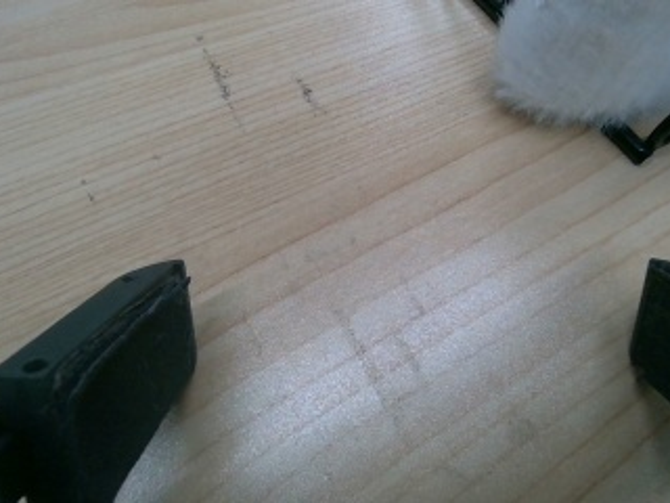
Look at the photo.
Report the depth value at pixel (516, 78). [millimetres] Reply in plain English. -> The camera is separated from pixel (516, 78) by 112 millimetres.
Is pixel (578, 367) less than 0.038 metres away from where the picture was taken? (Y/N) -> N
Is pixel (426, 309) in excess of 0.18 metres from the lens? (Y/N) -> N
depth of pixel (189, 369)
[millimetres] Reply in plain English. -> The depth of pixel (189, 369) is 94 millimetres.
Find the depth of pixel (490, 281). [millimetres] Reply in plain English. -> Relative to the camera, pixel (490, 281) sits at a depth of 102 millimetres.
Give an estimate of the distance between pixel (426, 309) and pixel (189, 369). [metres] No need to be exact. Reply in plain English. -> The distance separating pixel (426, 309) and pixel (189, 369) is roughly 0.05 metres.
